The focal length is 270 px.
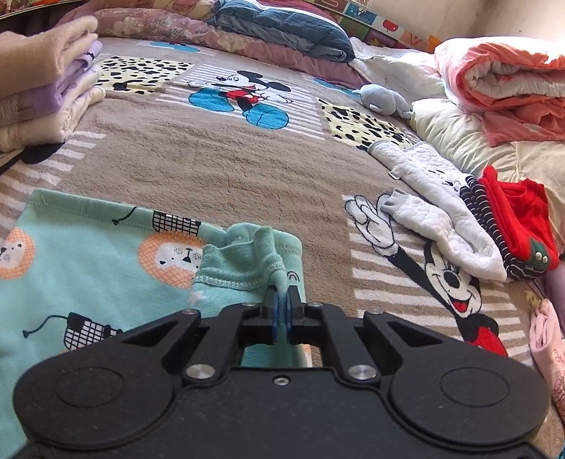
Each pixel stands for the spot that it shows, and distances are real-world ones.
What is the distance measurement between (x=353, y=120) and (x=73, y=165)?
562 mm

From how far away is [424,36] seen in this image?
1112mm

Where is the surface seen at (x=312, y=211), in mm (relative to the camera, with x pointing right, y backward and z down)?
(31, -284, -19)

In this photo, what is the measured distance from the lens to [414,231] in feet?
1.030

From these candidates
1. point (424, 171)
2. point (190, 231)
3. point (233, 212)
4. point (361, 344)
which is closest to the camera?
point (361, 344)

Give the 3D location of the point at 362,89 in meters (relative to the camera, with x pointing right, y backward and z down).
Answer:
(0.246, -0.738, -0.431)

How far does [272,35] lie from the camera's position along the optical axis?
818mm

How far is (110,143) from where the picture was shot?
0.258 m

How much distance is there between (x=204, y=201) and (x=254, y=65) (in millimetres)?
712

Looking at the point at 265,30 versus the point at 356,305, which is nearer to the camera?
the point at 356,305

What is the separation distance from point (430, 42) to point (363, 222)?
1.533 meters

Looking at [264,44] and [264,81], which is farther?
[264,44]

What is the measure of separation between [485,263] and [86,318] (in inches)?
16.36

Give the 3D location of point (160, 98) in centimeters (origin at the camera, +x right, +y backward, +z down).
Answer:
(-20.4, -38.9, -21.9)

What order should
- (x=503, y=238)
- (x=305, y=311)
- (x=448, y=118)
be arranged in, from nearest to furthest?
(x=305, y=311)
(x=503, y=238)
(x=448, y=118)

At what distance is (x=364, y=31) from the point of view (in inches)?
44.03

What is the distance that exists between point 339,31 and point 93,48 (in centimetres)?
92.6

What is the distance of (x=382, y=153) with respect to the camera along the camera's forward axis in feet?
1.457

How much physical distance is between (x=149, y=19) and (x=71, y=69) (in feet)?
2.759

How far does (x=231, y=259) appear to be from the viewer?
0.181 meters

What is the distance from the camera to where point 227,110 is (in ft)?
1.357

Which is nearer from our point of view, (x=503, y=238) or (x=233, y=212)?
(x=233, y=212)

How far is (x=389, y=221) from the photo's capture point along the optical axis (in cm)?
32.4
